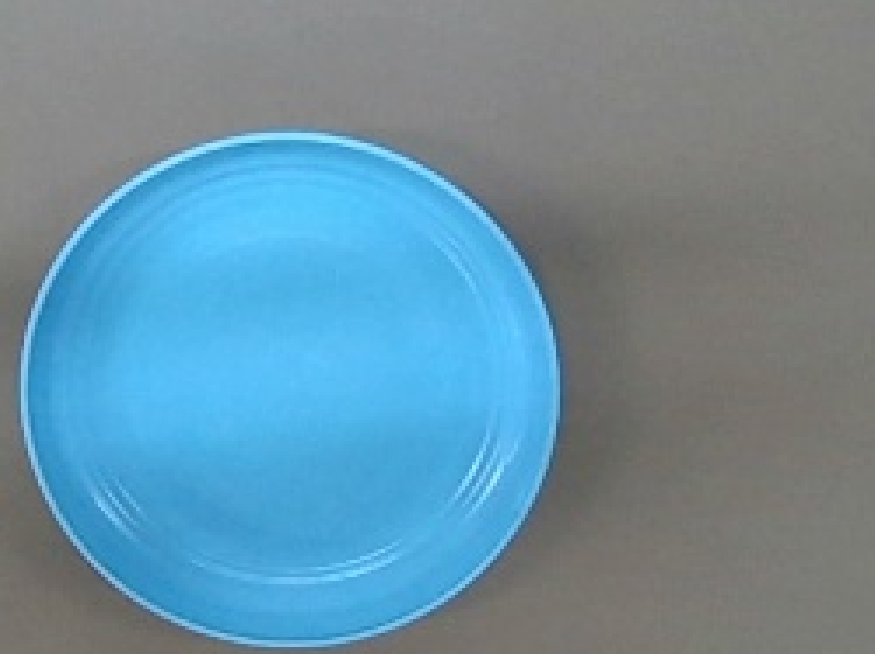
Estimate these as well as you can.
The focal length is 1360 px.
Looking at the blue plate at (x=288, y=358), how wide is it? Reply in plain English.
To fit around the blue plate at (x=288, y=358), the fingers should spread 19.6 centimetres.
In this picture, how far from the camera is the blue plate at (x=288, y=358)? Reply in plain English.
Relative to the camera, the blue plate at (x=288, y=358) sits at a depth of 51.4 centimetres.
